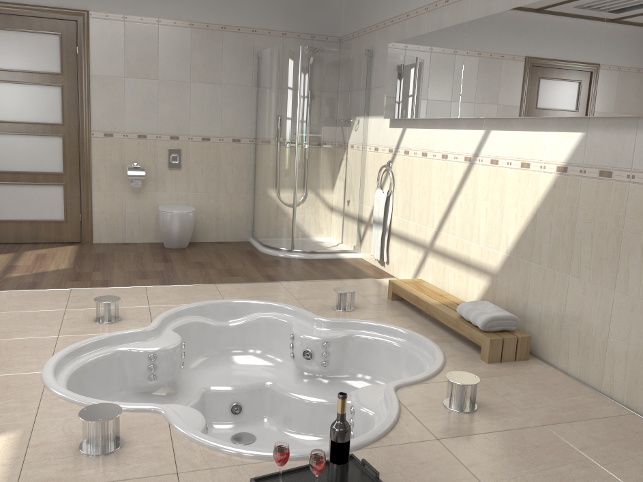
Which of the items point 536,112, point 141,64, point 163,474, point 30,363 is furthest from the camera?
point 141,64

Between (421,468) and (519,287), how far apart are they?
163 cm

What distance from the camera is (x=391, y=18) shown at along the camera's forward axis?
16.6ft

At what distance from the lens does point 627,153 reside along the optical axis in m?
2.74

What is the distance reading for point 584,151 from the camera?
299 cm

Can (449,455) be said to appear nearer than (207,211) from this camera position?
Yes

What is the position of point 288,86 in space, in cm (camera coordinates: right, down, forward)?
(-30, -139, 542)

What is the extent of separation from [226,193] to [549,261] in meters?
3.70

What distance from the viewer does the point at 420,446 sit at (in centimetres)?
232

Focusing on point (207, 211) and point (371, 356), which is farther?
point (207, 211)

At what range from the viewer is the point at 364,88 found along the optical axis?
5499 millimetres

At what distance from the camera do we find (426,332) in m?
3.67

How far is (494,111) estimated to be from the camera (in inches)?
140

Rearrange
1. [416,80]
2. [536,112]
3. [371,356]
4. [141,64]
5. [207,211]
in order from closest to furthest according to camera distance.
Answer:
[536,112] → [371,356] → [416,80] → [141,64] → [207,211]

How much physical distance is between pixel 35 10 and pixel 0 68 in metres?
0.59

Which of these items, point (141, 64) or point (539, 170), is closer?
point (539, 170)

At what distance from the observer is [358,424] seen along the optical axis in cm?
276

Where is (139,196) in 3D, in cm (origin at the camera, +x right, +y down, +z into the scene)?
(-177, -43, 589)

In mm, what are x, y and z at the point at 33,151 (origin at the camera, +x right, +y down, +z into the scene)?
(-2641, -820, 5557)

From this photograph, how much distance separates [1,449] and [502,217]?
111 inches

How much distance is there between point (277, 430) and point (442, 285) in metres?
1.55

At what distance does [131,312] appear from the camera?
12.4 ft

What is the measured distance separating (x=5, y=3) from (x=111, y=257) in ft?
7.79
